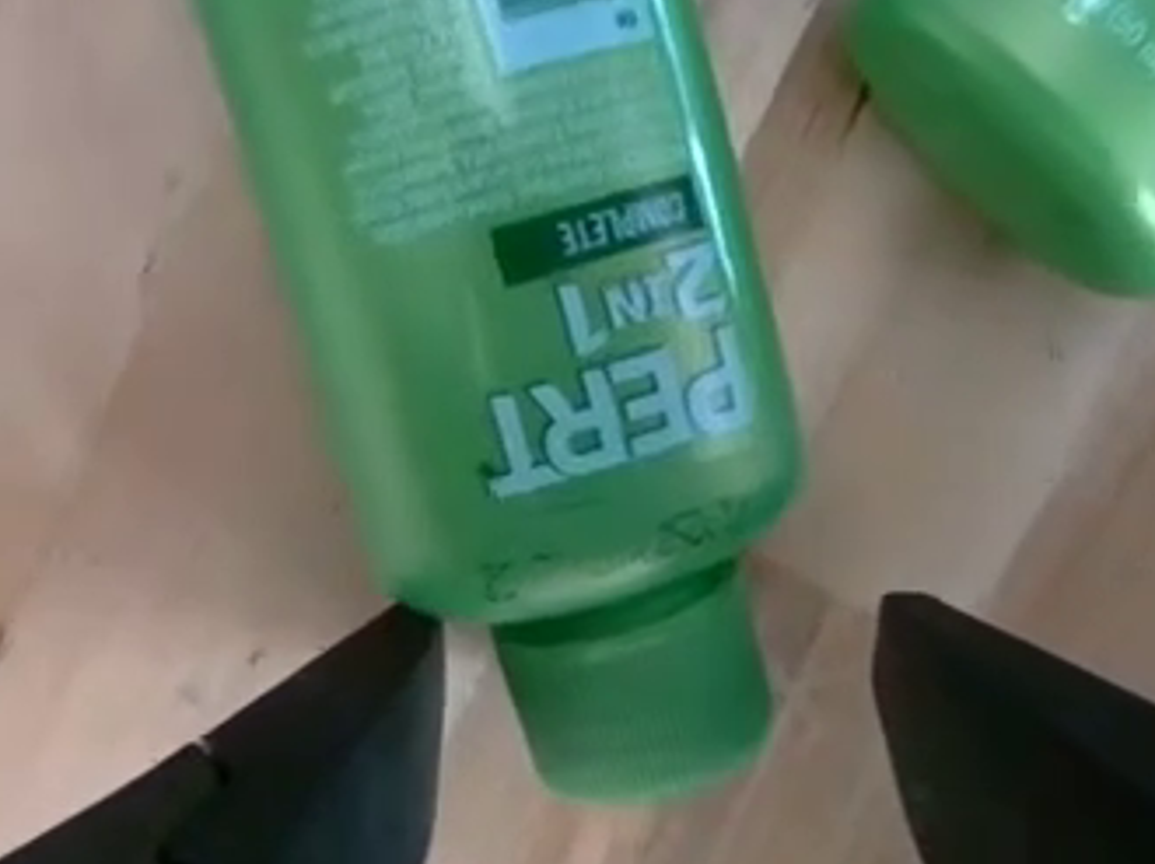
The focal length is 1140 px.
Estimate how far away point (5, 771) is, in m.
0.113
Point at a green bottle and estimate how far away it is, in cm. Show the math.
Location: (477, 197)
Edge pixels: (302, 331), (745, 212)
Span in the image = √((745 - 302)² + (331 - 212)²) = 459 px
True span ≈ 3.6 cm
Depth = focal length · true span / span in the image = 1140 · 3.6 / 459 = 8.9 cm
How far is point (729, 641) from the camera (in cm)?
9.7
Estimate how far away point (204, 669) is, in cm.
11.3
